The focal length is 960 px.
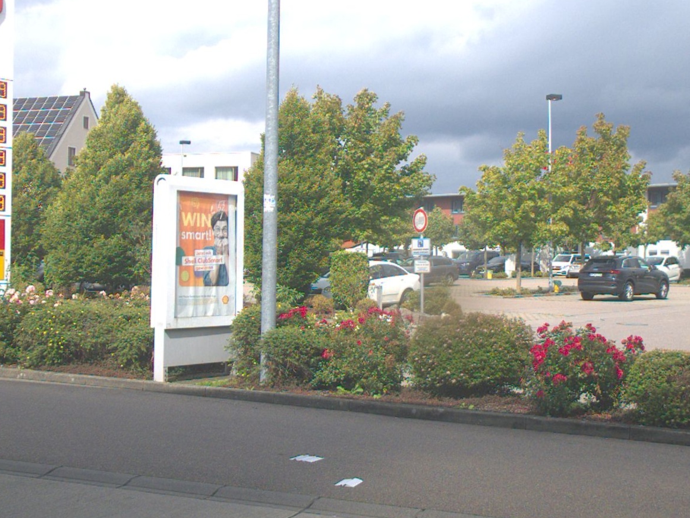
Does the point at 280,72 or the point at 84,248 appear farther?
the point at 84,248

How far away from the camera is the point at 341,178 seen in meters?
29.5

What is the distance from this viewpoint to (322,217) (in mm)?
26523

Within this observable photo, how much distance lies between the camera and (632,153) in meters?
43.0

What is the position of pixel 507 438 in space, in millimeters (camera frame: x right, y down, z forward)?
(1490, 1566, 8801)

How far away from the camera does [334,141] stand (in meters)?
31.3

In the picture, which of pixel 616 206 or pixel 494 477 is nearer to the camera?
pixel 494 477

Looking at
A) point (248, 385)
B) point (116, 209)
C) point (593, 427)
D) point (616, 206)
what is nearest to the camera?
point (593, 427)

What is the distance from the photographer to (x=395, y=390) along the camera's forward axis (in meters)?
10.8

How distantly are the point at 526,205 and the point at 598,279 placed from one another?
4129 millimetres

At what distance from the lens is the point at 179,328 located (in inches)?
515

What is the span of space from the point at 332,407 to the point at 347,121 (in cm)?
2149

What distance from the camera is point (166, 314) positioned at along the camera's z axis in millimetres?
12903

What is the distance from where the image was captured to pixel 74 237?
3253 centimetres

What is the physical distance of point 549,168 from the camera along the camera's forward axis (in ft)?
139

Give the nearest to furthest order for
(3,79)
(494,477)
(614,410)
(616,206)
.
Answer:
(494,477), (614,410), (3,79), (616,206)

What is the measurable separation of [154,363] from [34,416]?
3.88 meters

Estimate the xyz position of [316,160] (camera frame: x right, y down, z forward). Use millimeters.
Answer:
(-815, -2662, 27116)

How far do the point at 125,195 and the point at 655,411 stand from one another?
1006 inches

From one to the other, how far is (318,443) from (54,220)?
88.3 ft

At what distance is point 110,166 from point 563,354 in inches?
992

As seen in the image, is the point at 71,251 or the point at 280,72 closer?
the point at 280,72

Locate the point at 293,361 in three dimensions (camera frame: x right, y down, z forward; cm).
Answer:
(-63, 118, 1161)
